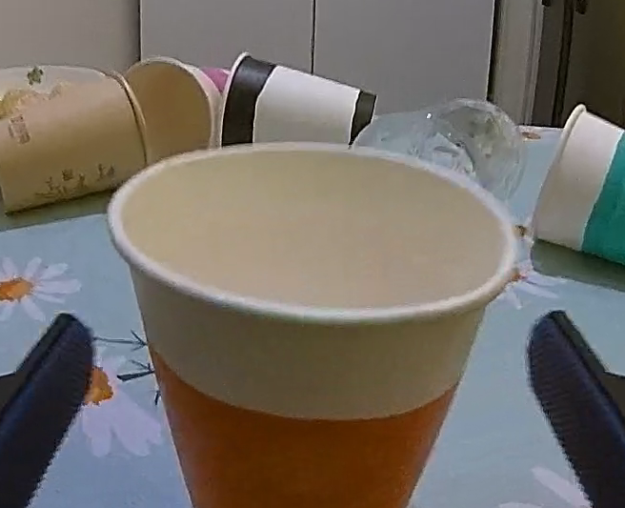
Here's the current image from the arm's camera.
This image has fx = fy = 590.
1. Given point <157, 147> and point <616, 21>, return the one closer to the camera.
point <157, 147>
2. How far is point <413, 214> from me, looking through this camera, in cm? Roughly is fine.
12
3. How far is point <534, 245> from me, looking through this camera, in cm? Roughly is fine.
29
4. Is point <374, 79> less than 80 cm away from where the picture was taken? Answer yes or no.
No.
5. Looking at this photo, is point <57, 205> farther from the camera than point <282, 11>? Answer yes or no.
No.
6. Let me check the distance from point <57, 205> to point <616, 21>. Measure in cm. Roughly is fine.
110
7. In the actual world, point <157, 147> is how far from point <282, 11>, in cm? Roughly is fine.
132
